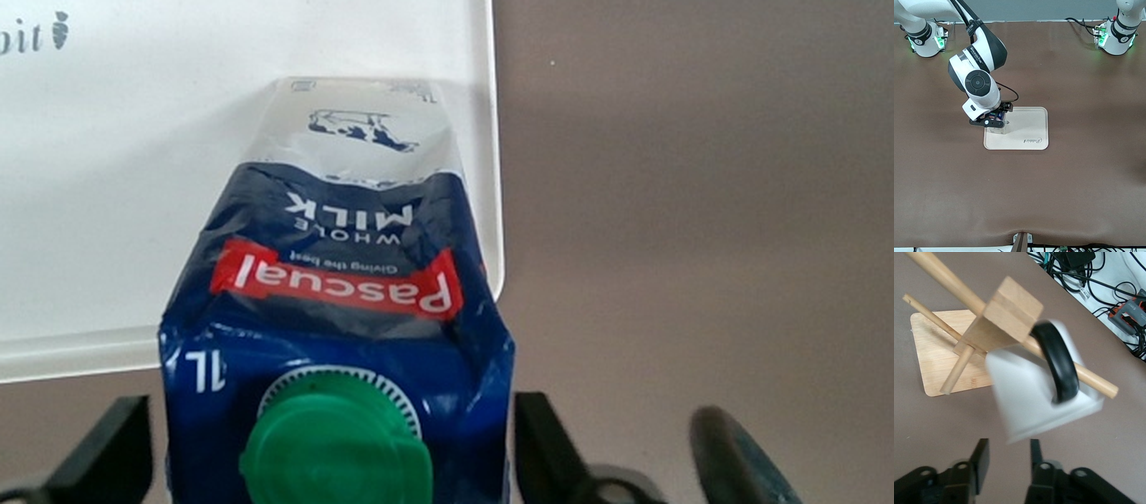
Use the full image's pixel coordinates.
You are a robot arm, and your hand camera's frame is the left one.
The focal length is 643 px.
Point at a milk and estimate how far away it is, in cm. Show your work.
Position in the image: (338, 322)
Opposite edges: (161, 324), (504, 324)
Size in pixels = 504 − 161 = 343 px
True size ≈ 6.8 cm
Depth = focal length × true size / size in pixels = 643 × 6.8 / 343 = 12.7 cm
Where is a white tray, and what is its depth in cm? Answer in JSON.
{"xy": [90, 153], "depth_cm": 30.7}
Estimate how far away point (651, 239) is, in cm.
33.4
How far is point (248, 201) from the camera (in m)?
0.169
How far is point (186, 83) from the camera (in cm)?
29.8
